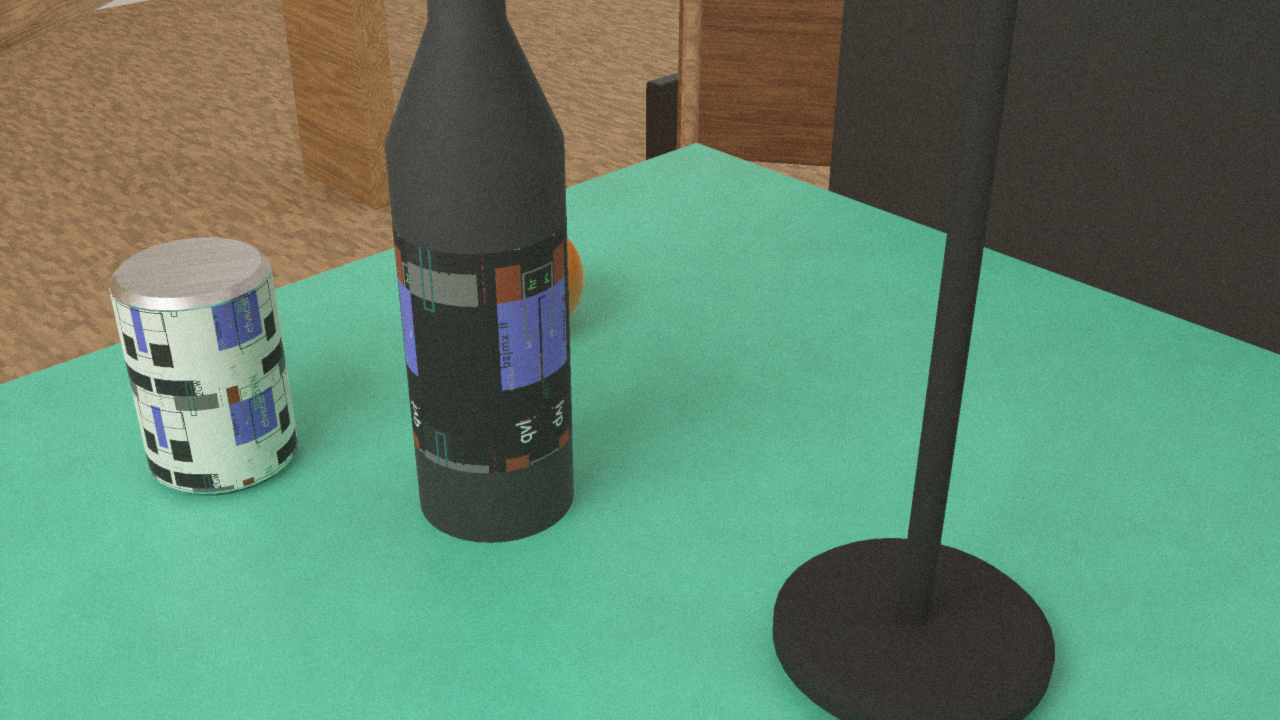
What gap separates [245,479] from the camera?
2.110 feet

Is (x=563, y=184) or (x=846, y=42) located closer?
(x=563, y=184)

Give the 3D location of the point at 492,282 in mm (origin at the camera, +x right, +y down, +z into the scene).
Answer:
(-62, -32, 547)

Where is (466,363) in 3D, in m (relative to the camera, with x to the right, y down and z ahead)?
(-0.075, 0.002, 0.566)

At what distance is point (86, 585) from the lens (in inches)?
23.09

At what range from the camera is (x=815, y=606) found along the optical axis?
54.9cm

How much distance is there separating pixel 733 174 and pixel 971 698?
0.584m

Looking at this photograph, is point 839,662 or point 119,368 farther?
point 119,368

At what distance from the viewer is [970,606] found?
0.549 m

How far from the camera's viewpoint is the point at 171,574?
59.3cm

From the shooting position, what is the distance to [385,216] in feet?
10.567

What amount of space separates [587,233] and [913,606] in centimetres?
45.4

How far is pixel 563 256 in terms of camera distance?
571 millimetres

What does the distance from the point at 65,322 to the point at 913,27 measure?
2.180 metres

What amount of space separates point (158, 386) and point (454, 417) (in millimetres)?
147

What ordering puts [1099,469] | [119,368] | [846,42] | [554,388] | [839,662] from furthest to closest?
1. [846,42]
2. [119,368]
3. [1099,469]
4. [554,388]
5. [839,662]

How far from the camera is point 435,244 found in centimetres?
54.0
